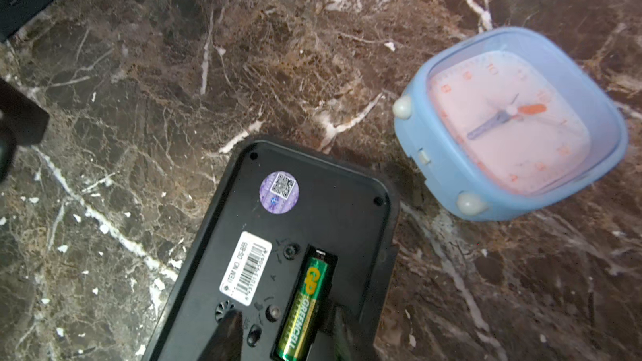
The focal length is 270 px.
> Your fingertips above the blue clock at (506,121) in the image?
No.
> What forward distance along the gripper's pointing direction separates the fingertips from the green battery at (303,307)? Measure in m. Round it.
0.03
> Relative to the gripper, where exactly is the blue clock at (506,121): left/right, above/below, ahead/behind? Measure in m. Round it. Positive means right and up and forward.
0.12, 0.05, 0.08
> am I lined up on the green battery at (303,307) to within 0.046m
Yes.
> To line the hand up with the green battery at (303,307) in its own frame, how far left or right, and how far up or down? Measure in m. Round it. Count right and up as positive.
0.01, -0.03
